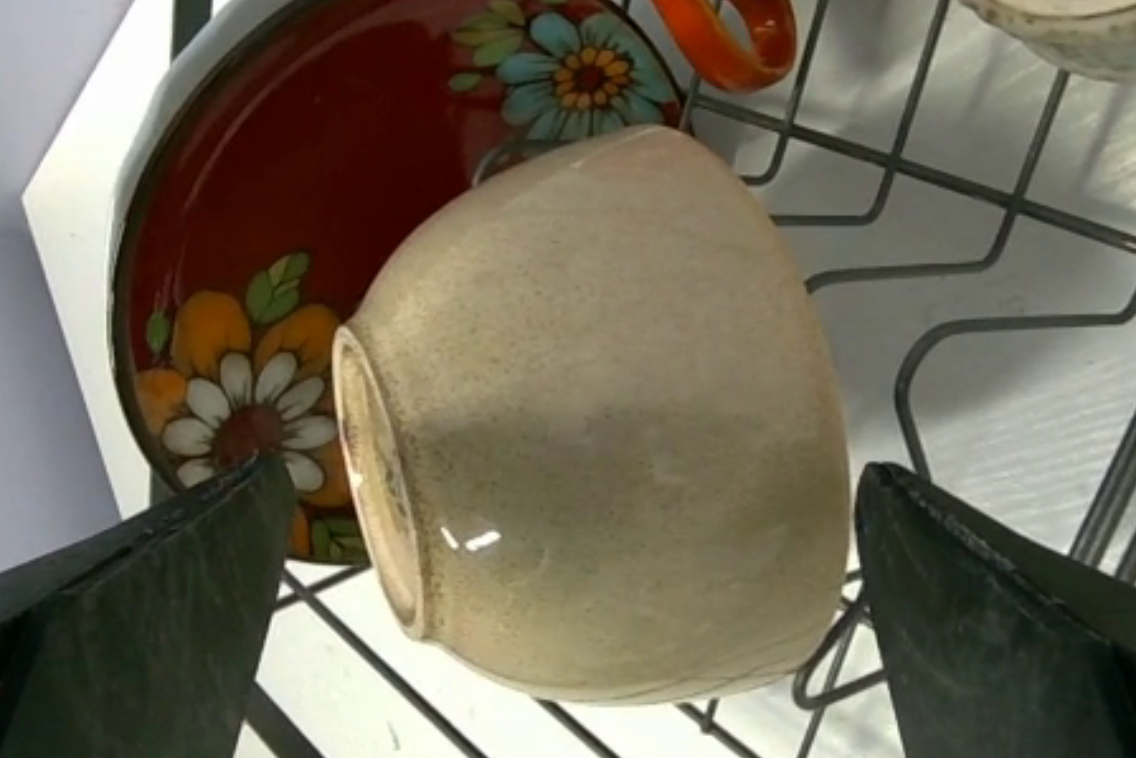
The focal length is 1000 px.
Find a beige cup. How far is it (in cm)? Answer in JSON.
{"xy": [589, 394], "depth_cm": 14.8}
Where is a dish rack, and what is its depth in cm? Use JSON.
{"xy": [1089, 290], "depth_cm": 22.5}
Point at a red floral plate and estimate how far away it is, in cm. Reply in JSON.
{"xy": [356, 87], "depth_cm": 21.5}
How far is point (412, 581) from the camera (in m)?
0.158
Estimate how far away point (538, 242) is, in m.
0.155
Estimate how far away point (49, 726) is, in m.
0.087
